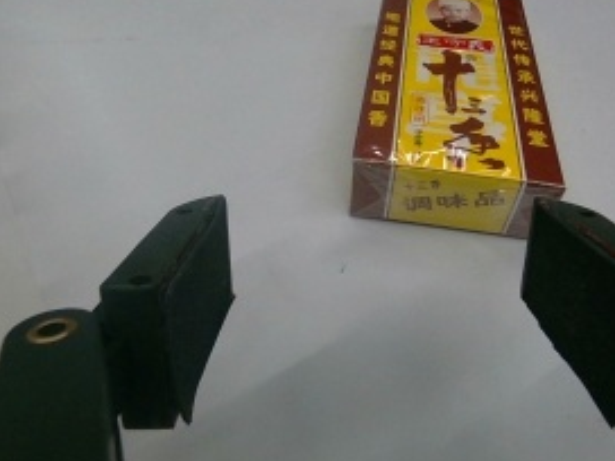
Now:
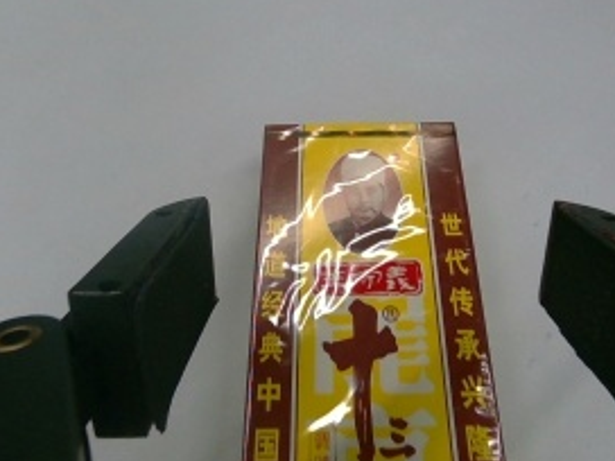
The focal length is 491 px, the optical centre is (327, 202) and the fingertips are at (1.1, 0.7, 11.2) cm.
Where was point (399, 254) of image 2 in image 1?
[478, 36]
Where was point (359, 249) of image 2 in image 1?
[450, 31]
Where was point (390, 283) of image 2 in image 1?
[471, 46]
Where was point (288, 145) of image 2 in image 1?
out of view
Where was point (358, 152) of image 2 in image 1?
out of view
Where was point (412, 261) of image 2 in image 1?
[487, 40]
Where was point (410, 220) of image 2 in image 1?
[486, 24]
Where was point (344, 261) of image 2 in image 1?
[439, 34]
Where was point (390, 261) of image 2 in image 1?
[471, 38]
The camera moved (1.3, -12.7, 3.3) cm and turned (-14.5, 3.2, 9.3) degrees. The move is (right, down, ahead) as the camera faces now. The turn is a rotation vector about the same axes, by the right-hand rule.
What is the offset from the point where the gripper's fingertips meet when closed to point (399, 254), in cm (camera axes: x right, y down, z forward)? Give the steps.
Match in image 1: (478, 36)
Lens distortion: small
Corrected for the turn = (478, 36) rotated by (14.5, -3.2, -9.3) degrees = (424, -139)
Disparity in y = -139 - 254 = -393 px
Pixels from centre = -139 - 202 = -341 px
Depth = (focal length * move down - pixels from centre * move ahead) / disparity = (491 * (-12.7) - (-341) * 3.3) / (-393) = (-6235.7 - (-1125.3)) / (-393) = -5110.4 / (-393) = 13.0 cm
Right of the camera = (x - centre x) * depth / focal length = (399 - 327) * 13.0 / 491 = 1.9 cm
Down from the camera = (y - centre y) * depth / focal length = (254 - 202) * 13.0 / 491 = 1.4 cm
Offset = (right, down, depth) - fingertips = (1.9, 1.4, 13.0) - (1.1, 0.7, 11.2) = (0.8, 0.7, 1.8) cm
Is that point where the fingertips would close? maybe
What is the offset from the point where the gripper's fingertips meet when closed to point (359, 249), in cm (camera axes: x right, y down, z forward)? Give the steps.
Match in image 1: (450, 31)
Lens distortion: small
Corrected for the turn = (450, 31) rotated by (14.5, -3.2, -9.3) degrees = (392, -141)
Disparity in y = -141 - 249 = -390 px
Pixels from centre = -141 - 202 = -343 px
Depth = (focal length * move down - pixels from centre * move ahead) / disparity = (491 * (-12.7) - (-343) * 3.3) / (-390) = (-6235.7 - (-1131.9)) / (-390) = -5103.8 / (-390) = 13.1 cm
Right of the camera = (x - centre x) * depth / focal length = (359 - 327) * 13.1 / 491 = 0.9 cm
Down from the camera = (y - centre y) * depth / focal length = (249 - 202) * 13.1 / 491 = 1.3 cm
Offset = (right, down, depth) - fingertips = (0.9, 1.3, 13.1) - (1.1, 0.7, 11.2) = (-0.2, 0.6, 1.9) cm
Is that point where the fingertips would close? no
